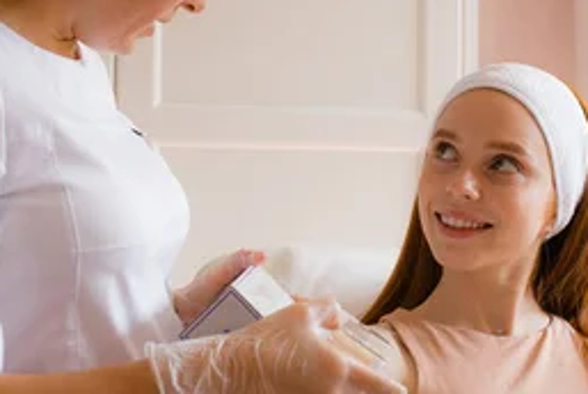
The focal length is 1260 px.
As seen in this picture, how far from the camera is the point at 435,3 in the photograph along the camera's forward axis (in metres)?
2.25

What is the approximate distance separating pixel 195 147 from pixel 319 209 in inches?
9.6

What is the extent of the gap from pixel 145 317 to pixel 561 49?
180 cm

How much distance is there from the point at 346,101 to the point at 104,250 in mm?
1255

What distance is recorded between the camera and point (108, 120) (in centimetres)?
112

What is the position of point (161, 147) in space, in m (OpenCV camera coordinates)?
(-0.23, -0.09, 2.18)

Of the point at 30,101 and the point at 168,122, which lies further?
the point at 168,122

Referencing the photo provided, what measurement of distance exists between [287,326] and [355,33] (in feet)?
4.27

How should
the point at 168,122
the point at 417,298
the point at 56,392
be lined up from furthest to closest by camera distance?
1. the point at 168,122
2. the point at 417,298
3. the point at 56,392

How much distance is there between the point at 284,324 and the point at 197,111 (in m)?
1.21

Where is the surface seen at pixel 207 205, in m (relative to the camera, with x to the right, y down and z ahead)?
(-0.15, 0.01, 2.19)

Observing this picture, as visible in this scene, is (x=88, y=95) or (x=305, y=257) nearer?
(x=88, y=95)

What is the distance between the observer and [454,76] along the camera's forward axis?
88.3 inches

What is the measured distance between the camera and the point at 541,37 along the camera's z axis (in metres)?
2.68

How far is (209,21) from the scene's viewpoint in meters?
2.20

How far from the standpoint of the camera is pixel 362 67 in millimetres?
2241

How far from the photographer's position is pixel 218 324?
112 cm

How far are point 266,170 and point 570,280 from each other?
0.73 meters

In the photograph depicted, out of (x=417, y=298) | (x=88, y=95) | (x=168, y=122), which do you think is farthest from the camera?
(x=168, y=122)

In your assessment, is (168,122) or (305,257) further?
(168,122)

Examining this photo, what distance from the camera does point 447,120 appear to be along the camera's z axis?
1.50 m

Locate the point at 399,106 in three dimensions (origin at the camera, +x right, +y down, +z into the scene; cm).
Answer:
(19, -16, 225)

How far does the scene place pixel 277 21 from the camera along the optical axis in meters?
2.22
